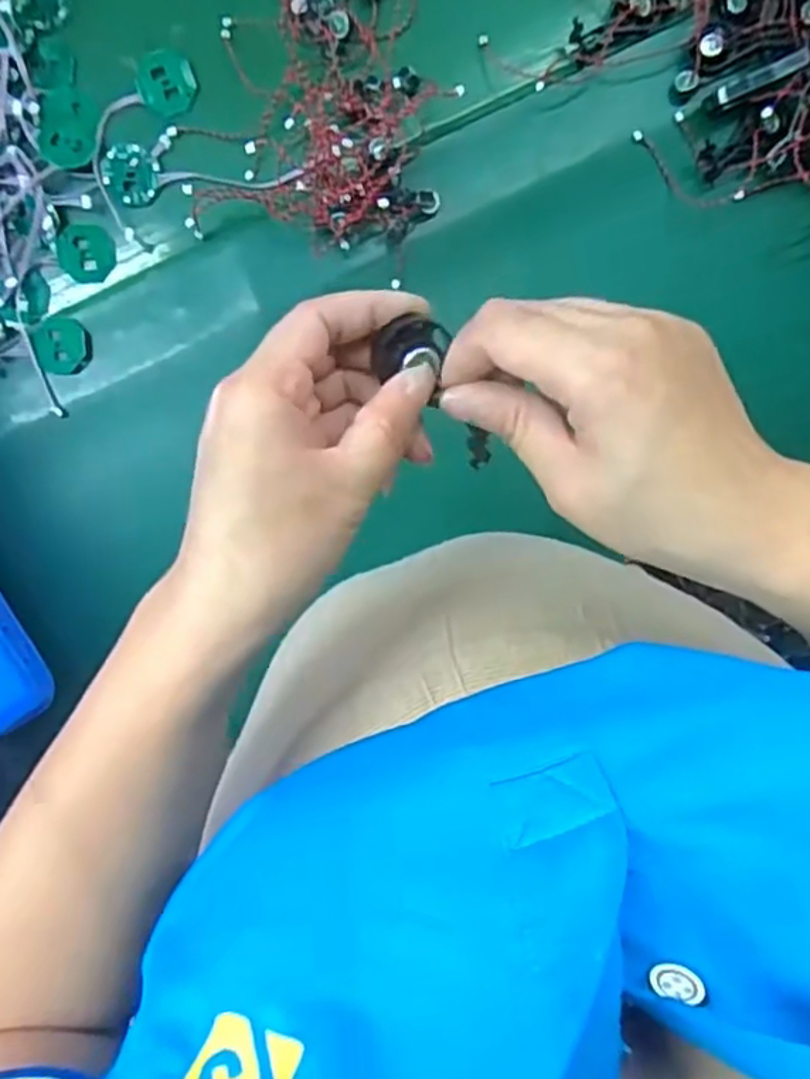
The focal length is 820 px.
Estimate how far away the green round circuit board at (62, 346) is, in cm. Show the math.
Endpoints: (34, 346), (93, 346)
Real span: about 3.7 cm
Span in the image = 93 - 34 = 59 px
Depth = focal length * real span / span in the image = 820 * 3.7 / 59 = 51.4 cm
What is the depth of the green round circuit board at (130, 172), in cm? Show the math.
Endpoints: (130, 143), (130, 209)
Real span: about 4.1 cm
Span in the image = 209 - 143 = 66 px
Depth = focal length * real span / span in the image = 820 * 4.1 / 66 = 50.9 cm
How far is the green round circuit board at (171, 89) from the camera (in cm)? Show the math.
Endpoints: (167, 50), (167, 119)
Real span: about 4.3 cm
Span in the image = 119 - 50 = 69 px
Depth = focal length * real span / span in the image = 820 * 4.3 / 69 = 51.1 cm
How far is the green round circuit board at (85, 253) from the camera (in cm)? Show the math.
Endpoints: (55, 253), (116, 253)
Real span: about 3.9 cm
Span in the image = 116 - 55 = 61 px
Depth = focal length * real span / span in the image = 820 * 3.9 / 61 = 52.4 cm
